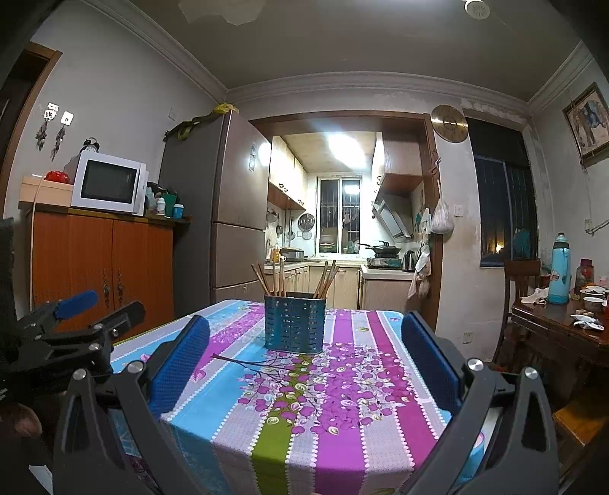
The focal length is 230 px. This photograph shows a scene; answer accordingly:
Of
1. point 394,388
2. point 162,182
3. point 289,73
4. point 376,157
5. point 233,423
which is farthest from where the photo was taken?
point 376,157

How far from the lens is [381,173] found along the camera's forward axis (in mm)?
2048

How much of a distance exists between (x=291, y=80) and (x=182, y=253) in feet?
5.68

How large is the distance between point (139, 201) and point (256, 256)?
2.850ft

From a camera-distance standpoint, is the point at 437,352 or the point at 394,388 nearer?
the point at 437,352

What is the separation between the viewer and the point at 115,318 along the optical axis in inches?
4.53

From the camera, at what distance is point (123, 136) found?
0.96 m

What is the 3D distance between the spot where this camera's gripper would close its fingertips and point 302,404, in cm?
28.5

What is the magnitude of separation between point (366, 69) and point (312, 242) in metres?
2.81

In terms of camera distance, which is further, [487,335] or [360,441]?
[487,335]

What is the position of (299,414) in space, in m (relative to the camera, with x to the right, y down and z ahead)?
(-0.010, 0.247, 0.295)

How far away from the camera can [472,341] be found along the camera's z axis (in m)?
1.41

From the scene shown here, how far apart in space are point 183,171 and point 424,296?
188.8 cm

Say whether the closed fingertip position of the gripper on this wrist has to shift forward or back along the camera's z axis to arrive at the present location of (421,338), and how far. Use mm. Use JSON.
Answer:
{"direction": "back", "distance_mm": 38}

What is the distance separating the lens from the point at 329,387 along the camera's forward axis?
14.82 inches

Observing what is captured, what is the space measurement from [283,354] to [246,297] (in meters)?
0.96

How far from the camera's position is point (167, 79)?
1162 millimetres

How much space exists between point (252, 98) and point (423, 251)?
2.04m

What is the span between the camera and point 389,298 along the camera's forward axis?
6.020 feet

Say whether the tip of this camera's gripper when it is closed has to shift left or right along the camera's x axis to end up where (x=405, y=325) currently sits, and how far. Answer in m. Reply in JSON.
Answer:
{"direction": "right", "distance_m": 0.050}

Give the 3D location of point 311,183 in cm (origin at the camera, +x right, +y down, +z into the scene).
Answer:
(9.6, -118.8, 393.3)

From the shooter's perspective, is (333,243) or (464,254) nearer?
(464,254)

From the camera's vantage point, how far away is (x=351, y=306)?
3335 mm

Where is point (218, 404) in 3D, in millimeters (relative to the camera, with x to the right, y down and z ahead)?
(-140, 244, 296)

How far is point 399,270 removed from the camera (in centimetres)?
210.4

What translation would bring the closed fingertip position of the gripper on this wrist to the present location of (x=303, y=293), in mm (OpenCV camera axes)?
(-5, 69, 457)

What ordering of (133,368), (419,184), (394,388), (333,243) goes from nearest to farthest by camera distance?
(133,368) < (394,388) < (419,184) < (333,243)
